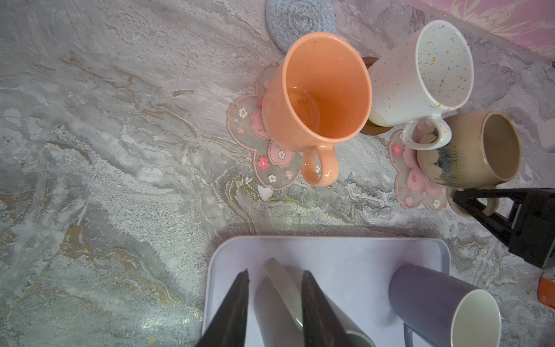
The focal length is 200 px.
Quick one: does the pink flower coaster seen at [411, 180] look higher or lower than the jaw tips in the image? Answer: higher
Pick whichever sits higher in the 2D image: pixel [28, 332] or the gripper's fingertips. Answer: the gripper's fingertips
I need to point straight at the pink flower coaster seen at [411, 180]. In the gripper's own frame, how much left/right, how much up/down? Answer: right by 23 cm, down by 7 cm
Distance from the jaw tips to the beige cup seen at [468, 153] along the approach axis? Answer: 16 cm
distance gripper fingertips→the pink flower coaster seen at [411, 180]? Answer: 32 cm
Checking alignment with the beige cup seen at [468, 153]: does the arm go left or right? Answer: right
